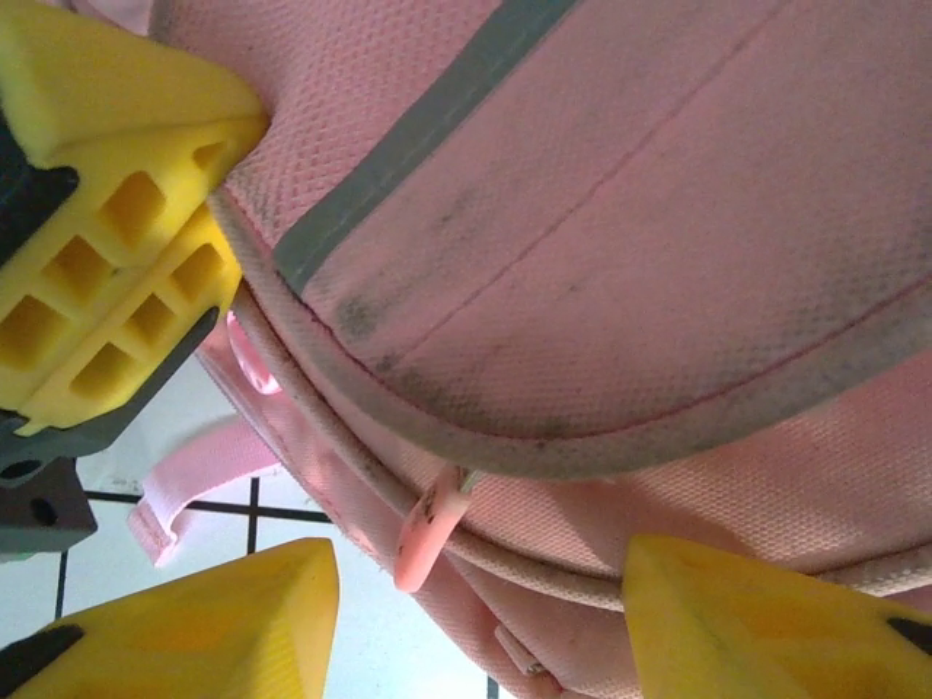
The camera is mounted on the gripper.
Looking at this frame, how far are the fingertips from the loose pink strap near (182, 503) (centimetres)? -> 18.4cm
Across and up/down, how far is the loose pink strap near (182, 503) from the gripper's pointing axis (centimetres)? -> left 11.8cm; down 8.5cm
